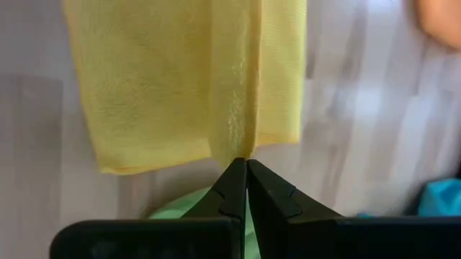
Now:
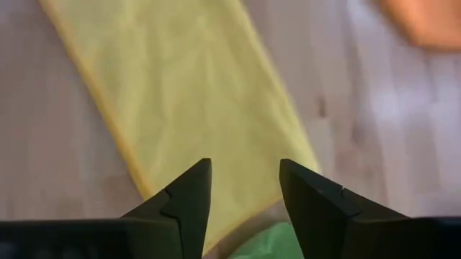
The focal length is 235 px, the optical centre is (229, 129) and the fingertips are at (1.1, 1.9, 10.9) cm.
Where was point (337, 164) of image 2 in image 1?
[306, 132]
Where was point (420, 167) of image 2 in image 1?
[378, 157]
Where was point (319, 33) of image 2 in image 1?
out of view
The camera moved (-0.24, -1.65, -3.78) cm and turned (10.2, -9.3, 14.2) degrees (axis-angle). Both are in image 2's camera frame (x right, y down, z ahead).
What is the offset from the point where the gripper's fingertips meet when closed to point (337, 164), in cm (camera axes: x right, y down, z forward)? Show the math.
Match in image 1: (306, 132)
Lens distortion: small
Without the rotation = (306, 132) rotated by (-10.2, 9.3, -14.2) degrees = (356, 150)
Parallax in x = 356 - 337 = 19 px
Pixels from centre = 356 - 229 = 127 px
Depth = (focal length × move right - pixels from centre × move ahead) / parallax = (235 × (-0.24) - 127 × (-3.78)) / 19 = (-56.4 - (-480.06)) / 19 = 423.66 / 19 = 22.3 cm
Right of the camera = (x - centre x) × depth / focal length = (337 - 229) × 22.3 / 235 = 10.2 cm
Down from the camera = (y - centre y) × depth / focal length = (164 - 129) × 22.3 / 235 = 3.3 cm
From the fingertips = (right, down, depth) - fingertips = (10.2, 3.3, 22.3) - (1.1, 1.9, 10.9) = (9.1, 1.4, 11.4) cm
Would closing now pinch that exact spot? no
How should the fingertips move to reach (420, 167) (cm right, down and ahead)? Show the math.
Match in image 1: (378, 157)
Lens distortion: small
Without the rotation = (378, 157) rotated by (-10.2, 9.3, -14.2) degrees = (451, 158)
Parallax in x = 451 - 420 = 31 px
Pixels from centre = 451 - 229 = 222 px
Depth = (focal length × move right - pixels from centre × move ahead) / parallax = (235 × (-0.24) - 222 × (-3.78)) / 31 = (-56.4 - (-839.16)) / 31 = 782.76 / 31 = 25.3 cm
Right of the camera ≈ 20.8 cm
Down from the camera ≈ 4.1 cm
From the fingertips = (right, down, depth) - fingertips = (20.8, 4.1, 25.3) - (1.1, 1.9, 10.9) = (19.7, 2.2, 14.4) cm
Would closing now pinch that exact spot? no
